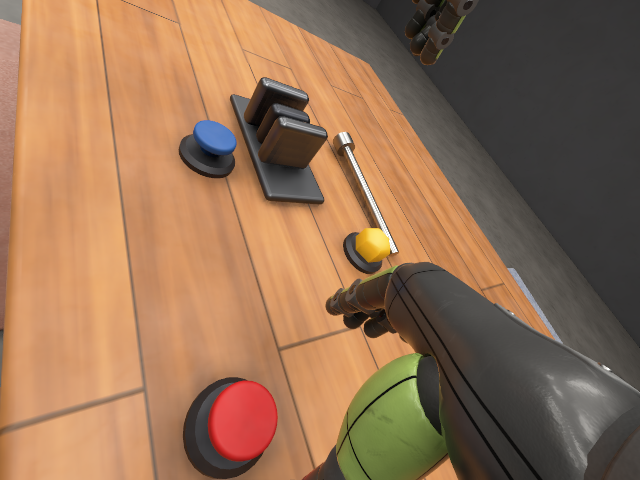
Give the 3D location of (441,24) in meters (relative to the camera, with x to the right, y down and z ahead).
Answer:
(0.090, -0.160, 0.227)

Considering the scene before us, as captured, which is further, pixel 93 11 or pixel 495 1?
pixel 495 1

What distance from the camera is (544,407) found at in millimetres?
61

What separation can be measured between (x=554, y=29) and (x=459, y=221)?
5.450m

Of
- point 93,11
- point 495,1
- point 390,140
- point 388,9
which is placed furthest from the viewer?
point 388,9

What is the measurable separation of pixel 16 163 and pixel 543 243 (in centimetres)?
483.1

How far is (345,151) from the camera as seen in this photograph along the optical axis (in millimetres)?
626

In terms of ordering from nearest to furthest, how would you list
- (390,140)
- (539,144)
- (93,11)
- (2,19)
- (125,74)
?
(125,74) < (93,11) < (390,140) < (2,19) < (539,144)

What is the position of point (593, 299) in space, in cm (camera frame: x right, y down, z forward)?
(339.5, 73.9, 380.7)

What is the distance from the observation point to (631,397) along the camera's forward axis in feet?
0.208

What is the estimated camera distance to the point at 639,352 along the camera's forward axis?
11.999ft

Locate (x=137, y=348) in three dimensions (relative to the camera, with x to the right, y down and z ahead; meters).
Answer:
(-0.158, 0.094, 0.265)

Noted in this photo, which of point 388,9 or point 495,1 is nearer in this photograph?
point 495,1

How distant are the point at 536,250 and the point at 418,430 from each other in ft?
14.257

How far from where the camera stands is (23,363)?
0.730ft

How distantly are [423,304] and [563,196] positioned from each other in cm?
542.1

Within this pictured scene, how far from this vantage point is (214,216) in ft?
1.267

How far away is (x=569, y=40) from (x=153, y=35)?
575.7cm

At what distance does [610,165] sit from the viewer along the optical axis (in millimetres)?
3925

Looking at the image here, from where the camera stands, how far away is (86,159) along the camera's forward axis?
0.334 metres

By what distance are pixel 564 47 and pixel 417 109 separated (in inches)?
89.71

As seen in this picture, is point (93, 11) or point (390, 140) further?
point (390, 140)

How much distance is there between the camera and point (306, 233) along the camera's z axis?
462 millimetres
